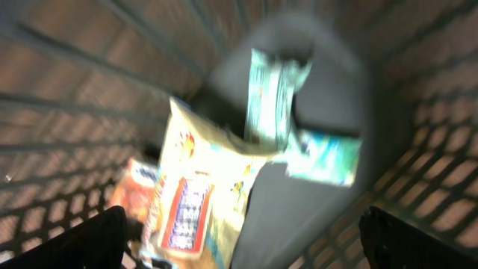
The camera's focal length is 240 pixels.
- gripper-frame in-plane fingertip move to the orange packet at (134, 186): Left 13 cm; down 12 cm
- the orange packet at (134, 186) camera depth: 31 cm
